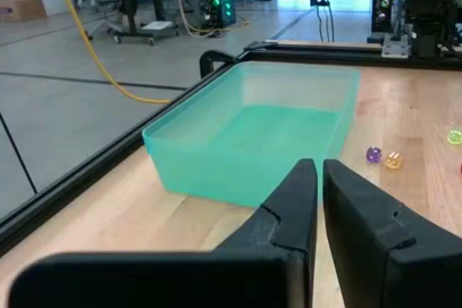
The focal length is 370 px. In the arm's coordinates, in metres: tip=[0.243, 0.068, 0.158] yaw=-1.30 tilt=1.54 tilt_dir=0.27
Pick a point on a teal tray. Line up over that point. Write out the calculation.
Teal tray: at (266, 118)
Going straight down, the gripper lands: below the image
Gap right in the image ≈ -0.043 m
Gap up in the image ≈ 0.398 m
Image right, in the arm's axes = (cos(yaw), sin(yaw)) = (cos(-1.30), sin(-1.30)) = (0.267, -0.964)
Image up, in the arm's axes = (-sin(yaw), cos(yaw)) = (0.964, 0.267)
Move = gap right * image right + gap up * image up = -0.043 * (0.267, -0.964) + 0.398 * (0.964, 0.267) = (0.372, 0.148) m
Goal = tip + move = (0.243, 0.068) + (0.372, 0.148) = (0.615, 0.216) m
Distance to move = sqrt(0.372^2 + 0.148^2) = 0.400 m
Lined up before the move (within 0.02 m)? 0.400 >= 0.02, so no
